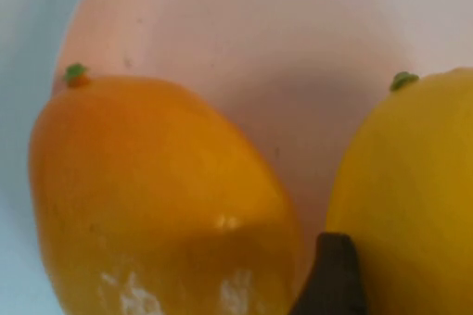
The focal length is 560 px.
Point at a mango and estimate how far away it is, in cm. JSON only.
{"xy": [168, 227], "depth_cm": 13.5}
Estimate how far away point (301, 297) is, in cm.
8.5
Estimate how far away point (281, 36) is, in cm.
17.7
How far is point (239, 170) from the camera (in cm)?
14.5
